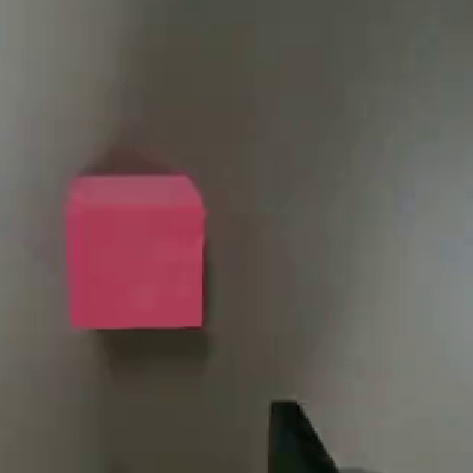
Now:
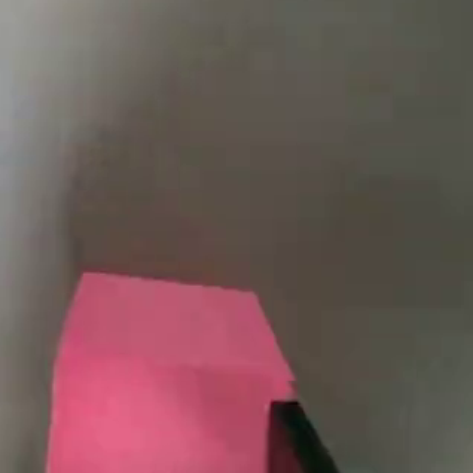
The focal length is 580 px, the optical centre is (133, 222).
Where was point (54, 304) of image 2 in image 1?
[55, 200]
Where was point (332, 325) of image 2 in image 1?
[244, 188]
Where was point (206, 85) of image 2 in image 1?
[134, 36]
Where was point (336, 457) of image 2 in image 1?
[263, 282]
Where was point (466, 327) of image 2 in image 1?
[334, 177]
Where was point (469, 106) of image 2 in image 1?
[308, 26]
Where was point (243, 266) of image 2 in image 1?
[178, 156]
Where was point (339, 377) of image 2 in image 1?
[255, 224]
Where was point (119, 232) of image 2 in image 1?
[92, 144]
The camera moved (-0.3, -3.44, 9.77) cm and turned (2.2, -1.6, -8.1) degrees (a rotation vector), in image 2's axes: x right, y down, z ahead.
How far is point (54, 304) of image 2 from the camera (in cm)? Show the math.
Match in image 1: (55, 200)
Lens distortion: small
Corrected for the turn = (55, 200) rotated by (-2.2, 1.6, 8.1) degrees = (74, 213)
Parallax in y = 213 - 304 = -91 px
Pixels from centre = 213 - 222 = -9 px
Depth = (focal length * move down - pixels from centre * move ahead) / parallax = (580 * (-3.44) - (-9) * 9.77) / (-91) = (-1995.2 - (-87.93)) / (-91) = -1907.27 / (-91) = 21.0 cm
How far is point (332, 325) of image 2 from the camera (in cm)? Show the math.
Match in image 1: (244, 188)
Lens distortion: small
Corrected for the turn = (244, 188) rotated by (-2.2, 1.6, 8.1) degrees = (263, 227)
Parallax in y = 227 - 325 = -98 px
Pixels from centre = 227 - 222 = 5 px
Depth = (focal length * move down - pixels from centre * move ahead) / parallax = (580 * (-3.44) - 5 * 9.77) / (-98) = (-1995.2 - 48.85) / (-98) = -2044.05 / (-98) = 20.9 cm
